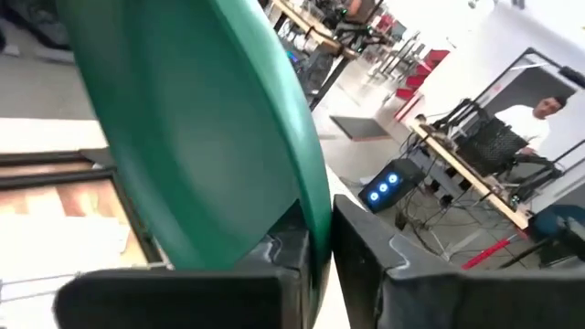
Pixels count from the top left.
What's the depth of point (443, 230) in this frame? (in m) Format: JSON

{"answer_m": 2.99}

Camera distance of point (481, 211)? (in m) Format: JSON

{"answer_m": 3.00}

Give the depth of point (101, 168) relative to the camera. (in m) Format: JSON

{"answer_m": 0.65}

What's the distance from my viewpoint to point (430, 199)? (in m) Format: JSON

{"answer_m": 3.25}

